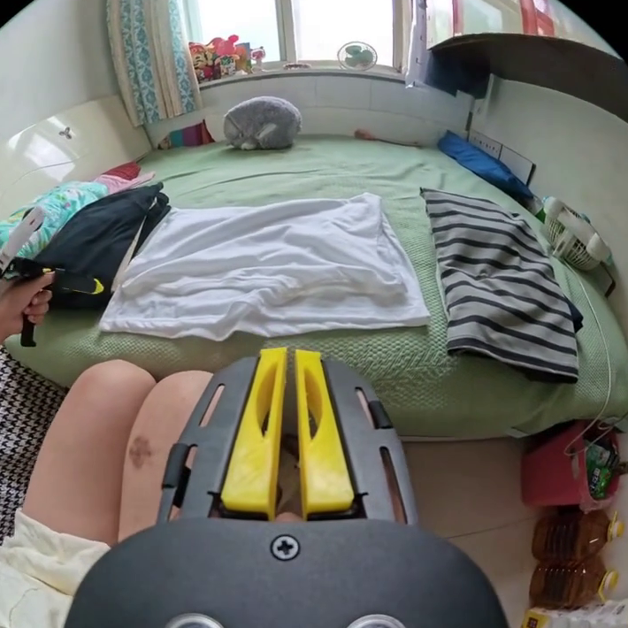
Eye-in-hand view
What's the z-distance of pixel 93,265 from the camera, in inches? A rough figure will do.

Its depth is about 14 in.

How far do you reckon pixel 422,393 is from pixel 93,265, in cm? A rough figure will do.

Estimated: 60 cm.

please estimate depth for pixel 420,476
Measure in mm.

The camera is 550 mm from pixel 420,476.

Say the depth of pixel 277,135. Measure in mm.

I'd estimate 999 mm.

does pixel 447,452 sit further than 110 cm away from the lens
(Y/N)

N

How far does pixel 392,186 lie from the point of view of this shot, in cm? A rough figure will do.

That's 64 cm.

